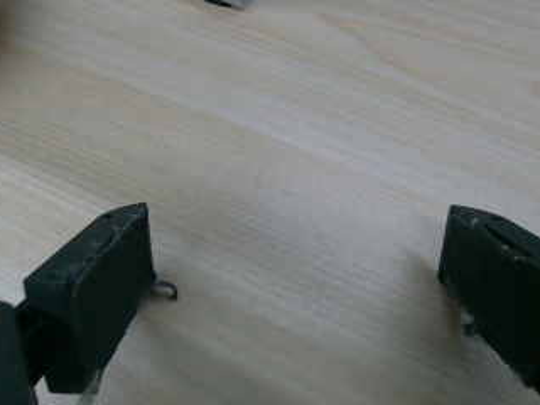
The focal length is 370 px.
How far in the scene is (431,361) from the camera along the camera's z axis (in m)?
0.093

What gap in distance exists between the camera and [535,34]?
0.152 m

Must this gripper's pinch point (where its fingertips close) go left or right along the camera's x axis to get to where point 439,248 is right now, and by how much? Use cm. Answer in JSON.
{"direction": "right", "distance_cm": 4.3}

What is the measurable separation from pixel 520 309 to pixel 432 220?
0.049 meters

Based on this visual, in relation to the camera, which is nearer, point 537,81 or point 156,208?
point 156,208

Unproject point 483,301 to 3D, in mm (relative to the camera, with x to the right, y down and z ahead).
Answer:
(44, 20, 76)

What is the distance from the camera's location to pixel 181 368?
0.091 meters

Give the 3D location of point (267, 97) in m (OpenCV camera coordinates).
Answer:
(-0.001, -0.039, 0.135)

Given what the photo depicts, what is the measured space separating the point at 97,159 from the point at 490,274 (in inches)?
4.55

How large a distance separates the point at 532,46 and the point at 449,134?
6.3cm

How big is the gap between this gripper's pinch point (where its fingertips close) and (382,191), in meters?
0.030

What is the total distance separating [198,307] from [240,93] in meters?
0.079

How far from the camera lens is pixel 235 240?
0.108 metres

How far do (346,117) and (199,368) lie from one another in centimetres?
9.4

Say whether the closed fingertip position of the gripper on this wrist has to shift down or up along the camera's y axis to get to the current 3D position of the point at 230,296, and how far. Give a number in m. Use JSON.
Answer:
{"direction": "down", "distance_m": 0.019}

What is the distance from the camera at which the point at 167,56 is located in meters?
0.144

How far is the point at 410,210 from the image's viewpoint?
11.4 cm

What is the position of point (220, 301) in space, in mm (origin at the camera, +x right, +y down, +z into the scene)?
(-14, 27, 99)

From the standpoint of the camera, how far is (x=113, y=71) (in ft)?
0.460

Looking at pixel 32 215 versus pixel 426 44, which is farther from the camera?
pixel 426 44

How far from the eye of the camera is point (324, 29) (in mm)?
153

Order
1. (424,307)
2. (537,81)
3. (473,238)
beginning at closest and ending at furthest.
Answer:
(473,238)
(424,307)
(537,81)

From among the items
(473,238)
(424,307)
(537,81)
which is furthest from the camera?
(537,81)

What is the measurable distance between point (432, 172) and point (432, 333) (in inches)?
2.01

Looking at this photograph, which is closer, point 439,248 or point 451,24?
point 439,248

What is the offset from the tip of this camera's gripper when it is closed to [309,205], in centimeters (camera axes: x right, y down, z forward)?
(0.5, -0.6, 0.2)

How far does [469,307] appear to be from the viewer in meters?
0.080
